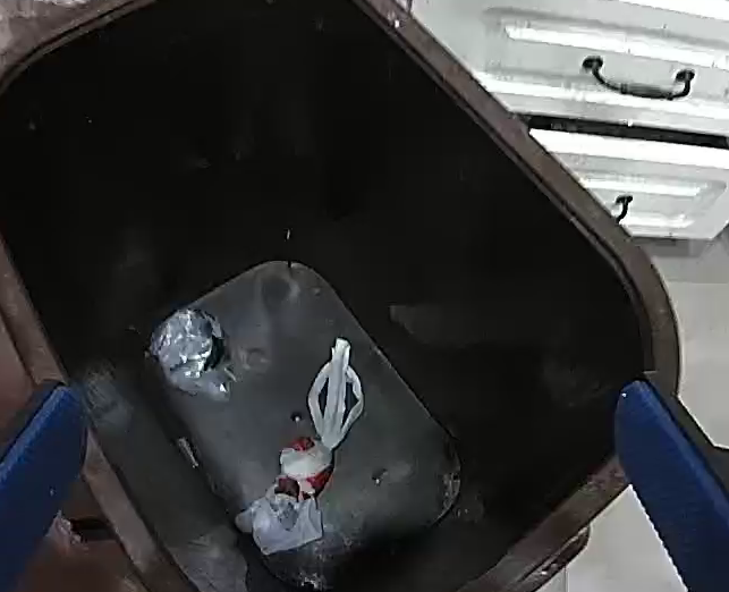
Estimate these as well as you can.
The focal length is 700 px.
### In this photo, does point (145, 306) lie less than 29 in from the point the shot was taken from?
yes

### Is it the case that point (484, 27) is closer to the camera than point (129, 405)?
no

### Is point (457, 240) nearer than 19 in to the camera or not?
yes

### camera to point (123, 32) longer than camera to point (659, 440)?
yes

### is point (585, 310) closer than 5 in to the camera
no

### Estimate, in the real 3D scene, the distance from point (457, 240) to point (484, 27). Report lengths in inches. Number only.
10.6

